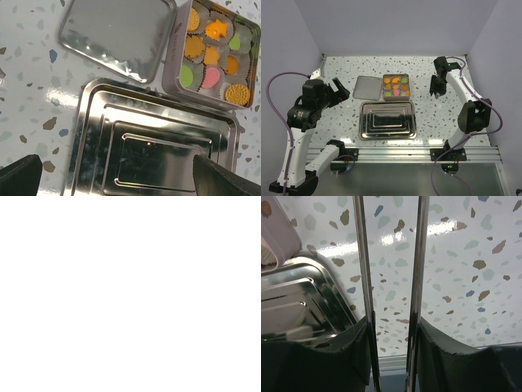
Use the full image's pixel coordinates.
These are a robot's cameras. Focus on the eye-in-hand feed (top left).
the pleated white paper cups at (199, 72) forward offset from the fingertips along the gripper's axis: 31.6 cm.
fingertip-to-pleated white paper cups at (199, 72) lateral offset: 14.2 cm to the right.
